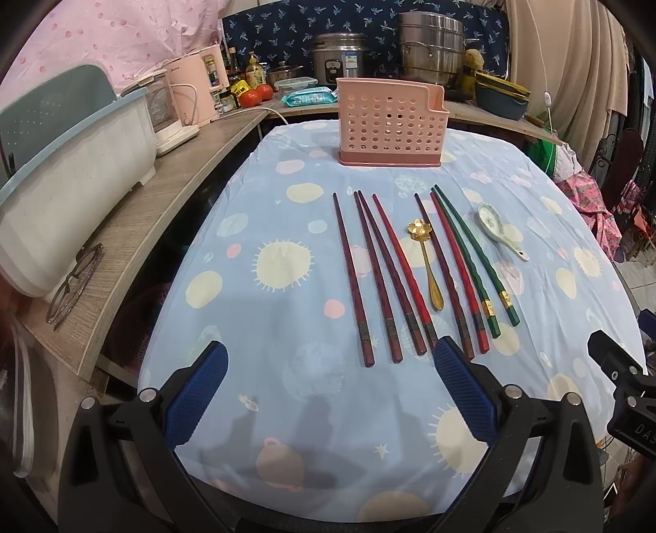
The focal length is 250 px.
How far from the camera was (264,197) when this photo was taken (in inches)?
13.65

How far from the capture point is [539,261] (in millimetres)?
238

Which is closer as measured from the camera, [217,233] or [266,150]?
[217,233]

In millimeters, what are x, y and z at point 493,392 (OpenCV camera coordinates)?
(56, 43, 64)

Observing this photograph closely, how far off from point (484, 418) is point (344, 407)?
0.125 metres

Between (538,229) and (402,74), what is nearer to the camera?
(538,229)

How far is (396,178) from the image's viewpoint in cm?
35.7

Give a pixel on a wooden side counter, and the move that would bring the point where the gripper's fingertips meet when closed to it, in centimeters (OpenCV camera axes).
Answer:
(135, 230), offset (-25.5, -8.2, 12.9)

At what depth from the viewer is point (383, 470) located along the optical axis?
130 millimetres

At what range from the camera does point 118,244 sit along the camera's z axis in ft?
0.800

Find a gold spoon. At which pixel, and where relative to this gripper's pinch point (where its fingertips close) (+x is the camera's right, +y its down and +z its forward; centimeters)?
[424, 263], offset (10.2, -3.8, 12.2)

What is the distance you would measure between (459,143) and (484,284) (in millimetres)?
412

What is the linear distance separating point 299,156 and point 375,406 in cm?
40.3

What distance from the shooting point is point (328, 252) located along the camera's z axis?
27.0 cm

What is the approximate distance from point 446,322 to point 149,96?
762 millimetres

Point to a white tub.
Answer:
[70,176]

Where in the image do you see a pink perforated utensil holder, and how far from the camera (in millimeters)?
(392, 123), 336 millimeters

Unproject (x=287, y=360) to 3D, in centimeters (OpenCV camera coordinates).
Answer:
(-3.4, 7.8, 19.4)

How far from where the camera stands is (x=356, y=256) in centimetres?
26.5

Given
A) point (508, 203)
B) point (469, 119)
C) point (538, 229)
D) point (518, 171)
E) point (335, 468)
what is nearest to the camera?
point (335, 468)

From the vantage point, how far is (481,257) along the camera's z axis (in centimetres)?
24.8
